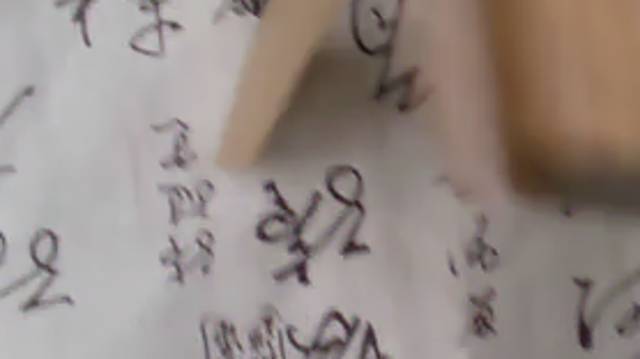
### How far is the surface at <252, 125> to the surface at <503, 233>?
10.0 cm.

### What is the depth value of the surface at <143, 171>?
37.7 cm.

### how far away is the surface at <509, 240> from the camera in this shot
36.3 cm.

